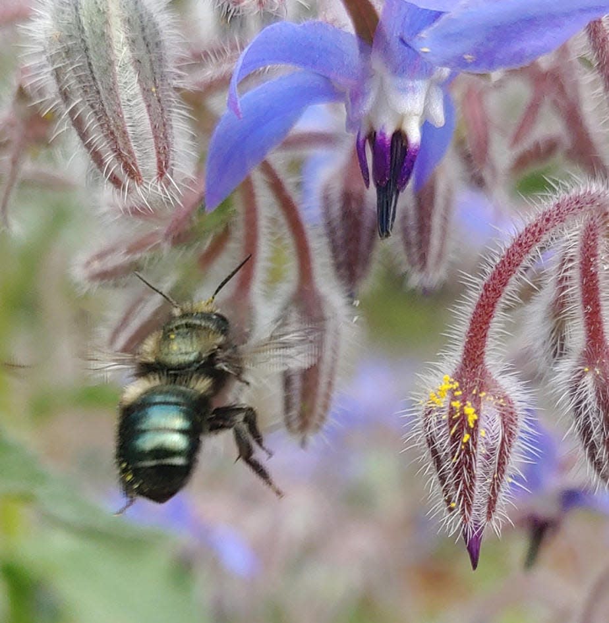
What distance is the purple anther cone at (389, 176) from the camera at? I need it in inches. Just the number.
3.4
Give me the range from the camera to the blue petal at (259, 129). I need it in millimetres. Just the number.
83
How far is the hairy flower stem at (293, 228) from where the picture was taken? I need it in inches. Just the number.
3.7
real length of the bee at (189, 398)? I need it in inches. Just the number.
0.7
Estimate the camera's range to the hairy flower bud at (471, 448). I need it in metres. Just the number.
0.082
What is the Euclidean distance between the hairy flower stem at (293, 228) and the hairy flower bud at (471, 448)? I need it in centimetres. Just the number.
2.0
